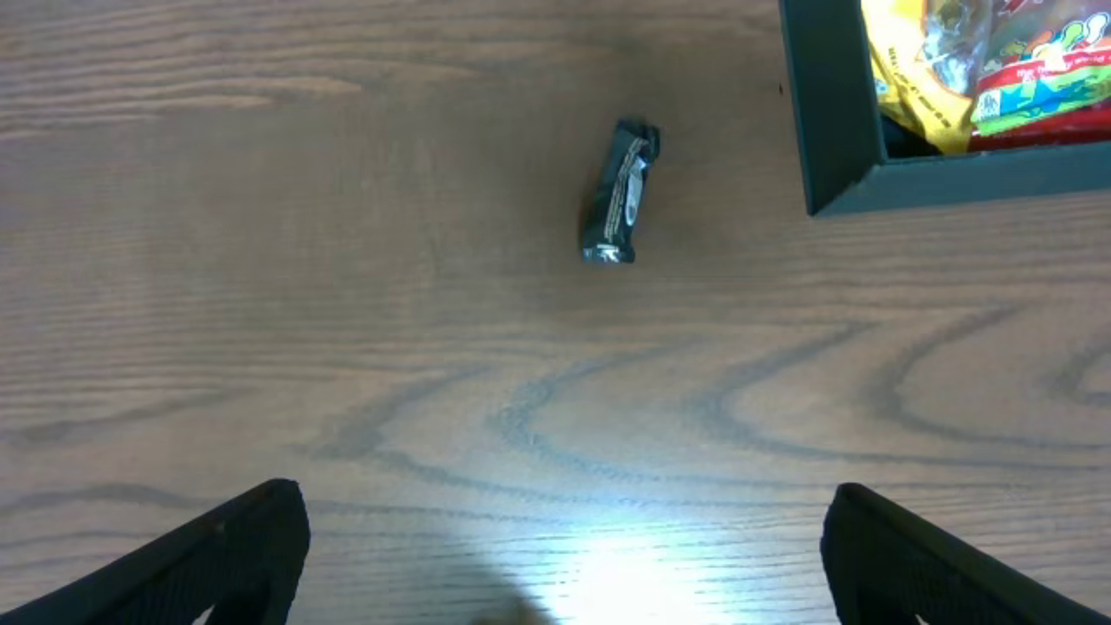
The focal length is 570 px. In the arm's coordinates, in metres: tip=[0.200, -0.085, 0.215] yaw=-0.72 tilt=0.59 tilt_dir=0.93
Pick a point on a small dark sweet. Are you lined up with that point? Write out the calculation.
Small dark sweet: pixel (615, 207)
Spot straight below the gripper: (579, 427)
Gap right in the picture ≈ 0.018 m
Gap up in the picture ≈ 0.120 m
Picture right, in the arm's axes = (cos(yaw), sin(yaw)) = (cos(-0.72), sin(-0.72)) = (0.752, -0.659)
Picture up, in the arm's axes = (-sin(yaw), cos(yaw)) = (0.659, 0.752)
Move = gap right × picture right + gap up × picture up = 0.018 × (0.752, -0.659) + 0.120 × (0.659, 0.752) = (0.093, 0.078) m
Target = tip + move = (0.200, -0.085) + (0.093, 0.078) = (0.293, -0.007) m
Distance to move = √(0.093² + 0.078²) = 0.121 m
Lined up (within 0.02 m)? 0.121 ≥ 0.02, so no
